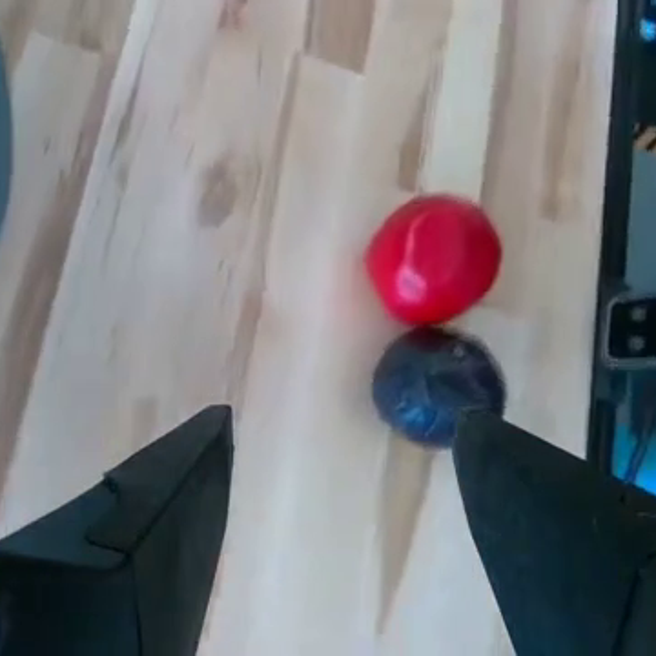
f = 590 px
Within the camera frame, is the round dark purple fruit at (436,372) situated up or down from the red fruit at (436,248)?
Down.
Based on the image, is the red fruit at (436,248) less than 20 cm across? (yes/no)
Yes.
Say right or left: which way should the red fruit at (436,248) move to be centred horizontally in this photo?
Left.
